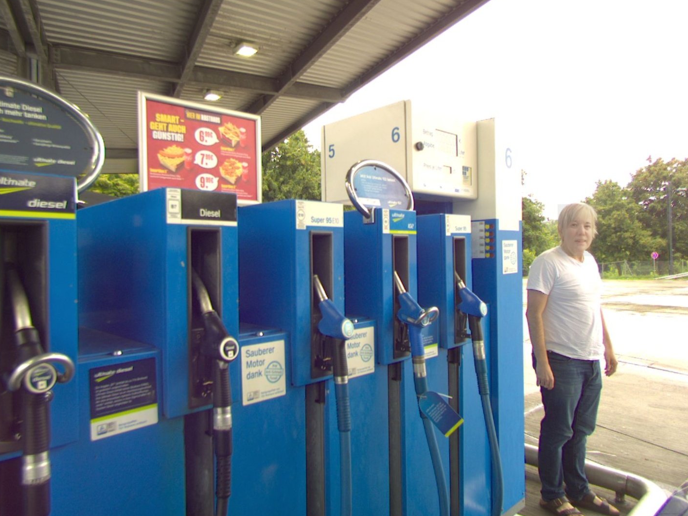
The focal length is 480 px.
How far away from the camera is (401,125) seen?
1.92 m

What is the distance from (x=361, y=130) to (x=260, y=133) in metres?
0.64

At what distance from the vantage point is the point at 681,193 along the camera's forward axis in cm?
5109

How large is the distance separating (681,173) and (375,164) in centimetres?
5996

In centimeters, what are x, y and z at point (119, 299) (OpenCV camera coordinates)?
(-110, 20, 229)

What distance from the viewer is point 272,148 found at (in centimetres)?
158

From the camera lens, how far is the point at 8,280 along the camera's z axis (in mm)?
1431

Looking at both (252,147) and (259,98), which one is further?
(259,98)

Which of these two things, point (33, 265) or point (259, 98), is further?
point (259, 98)

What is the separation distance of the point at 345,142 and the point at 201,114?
96 centimetres

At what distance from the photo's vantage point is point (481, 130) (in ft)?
7.15

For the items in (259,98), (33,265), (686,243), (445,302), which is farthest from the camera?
(686,243)

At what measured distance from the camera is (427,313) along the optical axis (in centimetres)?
1293

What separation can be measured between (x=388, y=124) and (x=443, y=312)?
11860 millimetres

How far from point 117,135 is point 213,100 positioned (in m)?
0.52

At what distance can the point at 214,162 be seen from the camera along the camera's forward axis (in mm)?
1623

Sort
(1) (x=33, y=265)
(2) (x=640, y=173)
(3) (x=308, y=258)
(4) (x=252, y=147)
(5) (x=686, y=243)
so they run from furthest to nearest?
(2) (x=640, y=173) > (5) (x=686, y=243) > (3) (x=308, y=258) > (4) (x=252, y=147) > (1) (x=33, y=265)

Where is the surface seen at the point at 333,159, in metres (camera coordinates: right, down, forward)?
(-0.05, -0.44, 2.25)

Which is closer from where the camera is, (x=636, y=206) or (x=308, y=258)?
(x=308, y=258)

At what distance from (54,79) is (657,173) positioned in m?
61.5

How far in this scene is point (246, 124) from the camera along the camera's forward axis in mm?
1484

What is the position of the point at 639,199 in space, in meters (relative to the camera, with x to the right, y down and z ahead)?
(31.59, -6.09, 55.13)

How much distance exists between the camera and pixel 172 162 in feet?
4.42
